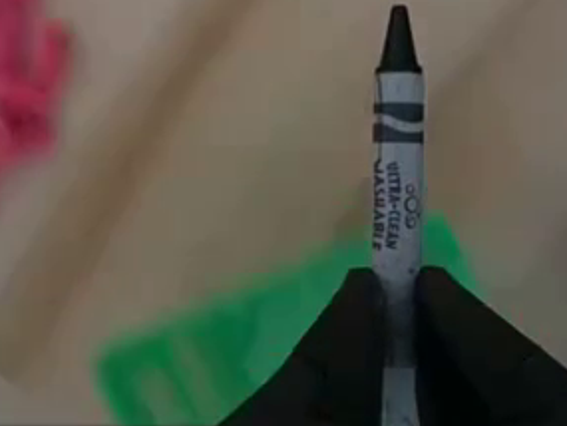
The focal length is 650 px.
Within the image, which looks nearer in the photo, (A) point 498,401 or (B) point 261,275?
(A) point 498,401

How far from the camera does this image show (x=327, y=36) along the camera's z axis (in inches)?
8.81

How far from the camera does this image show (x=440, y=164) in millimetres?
226

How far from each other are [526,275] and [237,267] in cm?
10.6

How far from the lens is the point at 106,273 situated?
25.1 cm

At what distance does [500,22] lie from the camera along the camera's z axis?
8.44 inches

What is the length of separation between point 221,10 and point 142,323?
0.120 m

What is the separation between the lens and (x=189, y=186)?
0.240 meters

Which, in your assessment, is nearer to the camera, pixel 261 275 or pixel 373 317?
pixel 373 317

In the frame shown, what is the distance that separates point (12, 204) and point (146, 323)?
6.7 centimetres

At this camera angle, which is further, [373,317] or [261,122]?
[261,122]

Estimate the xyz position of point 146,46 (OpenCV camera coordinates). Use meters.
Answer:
(-0.049, -0.060, 0.234)

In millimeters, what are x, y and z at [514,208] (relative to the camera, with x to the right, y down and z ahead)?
(83, -2, 225)

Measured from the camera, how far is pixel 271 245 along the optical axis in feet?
0.787

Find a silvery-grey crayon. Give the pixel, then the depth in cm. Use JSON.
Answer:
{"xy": [394, 146], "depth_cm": 9.5}

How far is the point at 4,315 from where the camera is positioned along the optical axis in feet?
0.853

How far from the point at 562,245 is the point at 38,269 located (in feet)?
0.641

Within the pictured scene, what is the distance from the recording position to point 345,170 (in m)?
0.231
